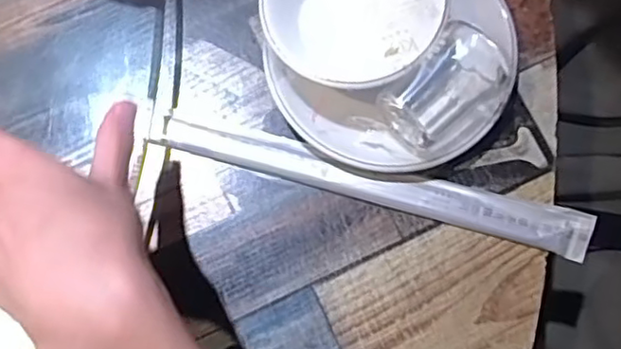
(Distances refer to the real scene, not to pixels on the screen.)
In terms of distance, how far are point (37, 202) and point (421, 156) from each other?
0.23 meters

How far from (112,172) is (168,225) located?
0.286 feet

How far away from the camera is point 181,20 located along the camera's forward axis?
16.98 inches

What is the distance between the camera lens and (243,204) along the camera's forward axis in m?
0.41

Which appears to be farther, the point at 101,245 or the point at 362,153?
the point at 362,153

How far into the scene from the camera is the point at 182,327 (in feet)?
0.85

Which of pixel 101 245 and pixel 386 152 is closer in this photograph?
pixel 101 245

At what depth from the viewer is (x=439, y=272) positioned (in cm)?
39.9

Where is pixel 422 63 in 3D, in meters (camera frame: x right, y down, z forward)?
(0.066, -0.065, 0.368)

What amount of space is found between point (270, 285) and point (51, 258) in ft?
0.54

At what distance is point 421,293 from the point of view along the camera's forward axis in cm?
39.7

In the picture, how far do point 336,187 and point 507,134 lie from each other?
120mm

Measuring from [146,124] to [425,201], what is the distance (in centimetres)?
18.8

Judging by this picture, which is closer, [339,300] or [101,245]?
[101,245]

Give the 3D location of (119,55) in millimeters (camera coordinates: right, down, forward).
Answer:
(-129, -80, 425)

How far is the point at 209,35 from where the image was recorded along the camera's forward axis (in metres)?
0.43

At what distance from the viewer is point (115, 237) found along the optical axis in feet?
0.87

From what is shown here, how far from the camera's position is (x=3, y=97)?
419 mm

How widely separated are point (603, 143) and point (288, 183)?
30.4 cm

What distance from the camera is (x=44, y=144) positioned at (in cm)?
40.8

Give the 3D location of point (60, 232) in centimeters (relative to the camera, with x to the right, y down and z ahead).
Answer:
(-10.4, 2.4, 26.2)
